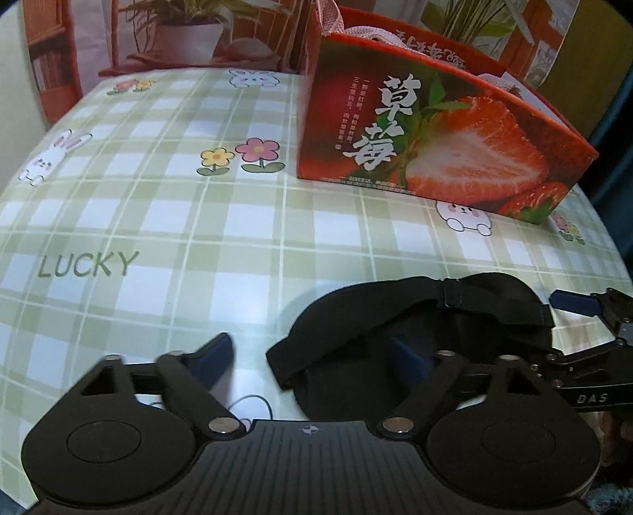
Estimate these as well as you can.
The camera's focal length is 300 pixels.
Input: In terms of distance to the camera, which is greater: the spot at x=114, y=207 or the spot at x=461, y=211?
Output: I'd go with the spot at x=461, y=211.
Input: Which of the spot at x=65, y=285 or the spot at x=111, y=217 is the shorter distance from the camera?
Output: That's the spot at x=65, y=285.
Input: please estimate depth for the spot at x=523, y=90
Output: 0.272 m or so.
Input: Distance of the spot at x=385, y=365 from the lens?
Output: Close to 0.141 m.
